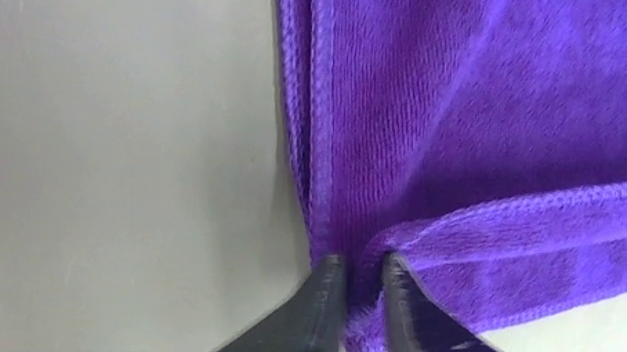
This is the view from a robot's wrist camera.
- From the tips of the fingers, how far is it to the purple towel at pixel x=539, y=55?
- 0.101 m
